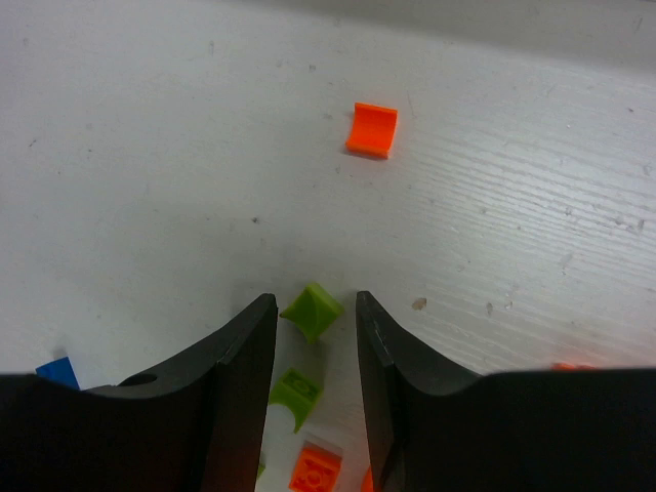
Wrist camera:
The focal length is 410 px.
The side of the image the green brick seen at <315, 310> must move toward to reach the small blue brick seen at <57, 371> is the left.
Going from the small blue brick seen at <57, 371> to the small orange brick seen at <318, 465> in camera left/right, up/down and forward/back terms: 4.4 inches to the right, 1.2 inches down and 0.7 inches back.
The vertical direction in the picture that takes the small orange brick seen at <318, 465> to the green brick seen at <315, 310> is up.
